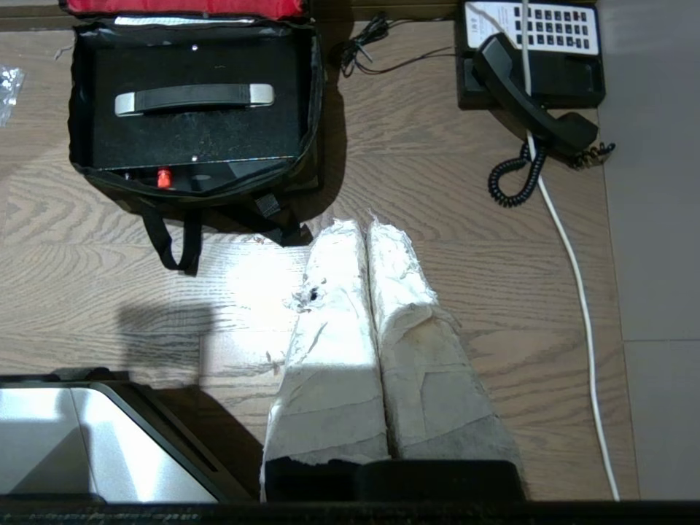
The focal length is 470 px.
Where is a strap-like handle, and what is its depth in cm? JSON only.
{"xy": [199, 95], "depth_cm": 57.7}
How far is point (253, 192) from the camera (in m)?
0.585
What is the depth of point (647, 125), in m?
0.612
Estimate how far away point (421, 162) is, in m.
0.728
